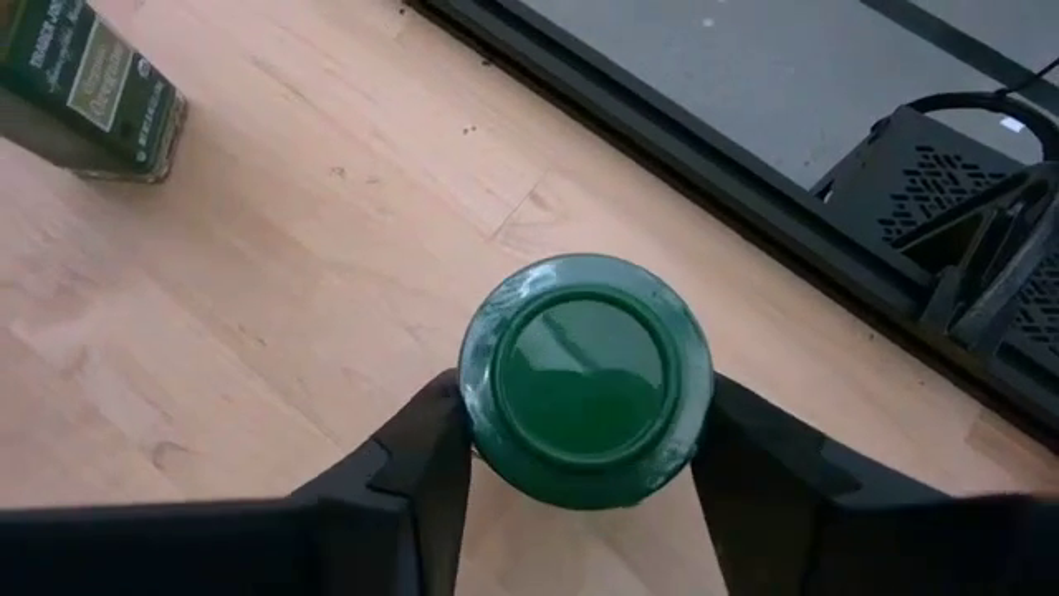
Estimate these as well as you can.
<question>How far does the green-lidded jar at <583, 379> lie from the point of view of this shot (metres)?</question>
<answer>about 0.089 m</answer>
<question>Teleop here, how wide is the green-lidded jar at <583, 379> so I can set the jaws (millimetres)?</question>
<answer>about 43 mm</answer>
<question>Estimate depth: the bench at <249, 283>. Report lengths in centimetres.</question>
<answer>about 20.7 cm</answer>
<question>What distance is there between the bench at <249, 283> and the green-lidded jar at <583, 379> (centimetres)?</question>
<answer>about 16.8 cm</answer>
